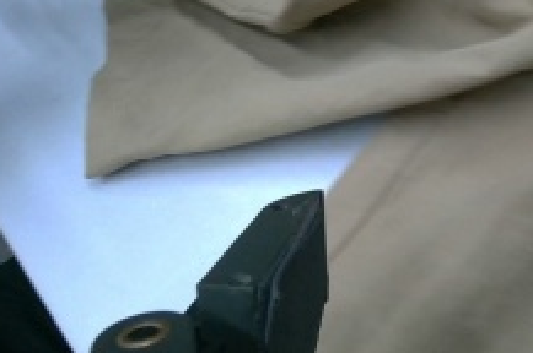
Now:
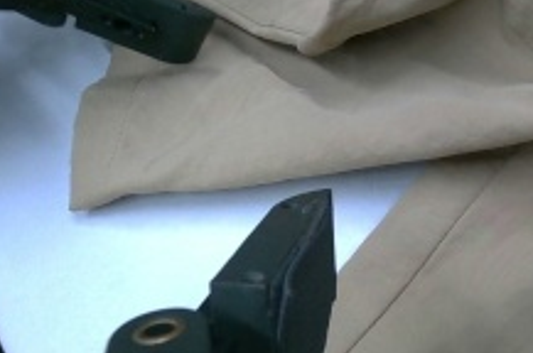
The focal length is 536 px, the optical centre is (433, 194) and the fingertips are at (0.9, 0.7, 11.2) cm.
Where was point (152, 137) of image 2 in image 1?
[151, 112]
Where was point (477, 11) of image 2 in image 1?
out of view
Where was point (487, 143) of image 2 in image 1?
[426, 95]
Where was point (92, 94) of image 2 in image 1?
[99, 79]
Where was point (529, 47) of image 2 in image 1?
[462, 19]
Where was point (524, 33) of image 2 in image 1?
[457, 8]
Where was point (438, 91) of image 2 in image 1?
[388, 60]
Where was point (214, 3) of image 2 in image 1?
out of view
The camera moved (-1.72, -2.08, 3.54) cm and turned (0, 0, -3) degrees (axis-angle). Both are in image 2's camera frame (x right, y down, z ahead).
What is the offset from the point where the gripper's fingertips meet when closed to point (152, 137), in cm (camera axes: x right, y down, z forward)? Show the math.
Match in image 1: (151, 112)
Lens distortion: small
Corrected for the turn = (151, 112) rotated by (0, 0, 3) degrees = (156, 97)
Disparity in y = 97 - 137 = -40 px
Pixels from centre = 97 - 194 = -97 px
Depth = (focal length * move down - pixels from centre * move ahead) / disparity = (536 * (-2.08) - (-97) * 3.54) / (-40) = (-1114.88 - (-343.38)) / (-40) = -771.5 / (-40) = 19.3 cm
Right of the camera = (x - centre x) * depth / focal length = (152 - 433) * 19.3 / 536 = -10.1 cm
Down from the camera = (y - centre y) * depth / focal length = (137 - 194) * 19.3 / 536 = -2.1 cm
Offset = (right, down, depth) - fingertips = (-10.1, -2.1, 19.3) - (0.9, 0.7, 11.2) = (-11.0, -2.8, 8.1) cm
Between the fingers? no
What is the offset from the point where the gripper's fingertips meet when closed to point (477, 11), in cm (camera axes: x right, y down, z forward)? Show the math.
Match in image 1: out of view, so can't triangulate
Depth by eye ~ 18.9 cm
Right of the camera = (x - centre x) * depth / focal length = (477 - 433) * 18.9 / 536 = 1.6 cm
Down from the camera = (y - centre y) * depth / focal length = (11 - 194) * 18.9 / 536 = -6.5 cm
Offset = (right, down, depth) - fingertips = (1.6, -6.5, 18.9) - (0.9, 0.7, 11.2) = (0.7, -7.2, 7.7) cm
Between the fingers? no
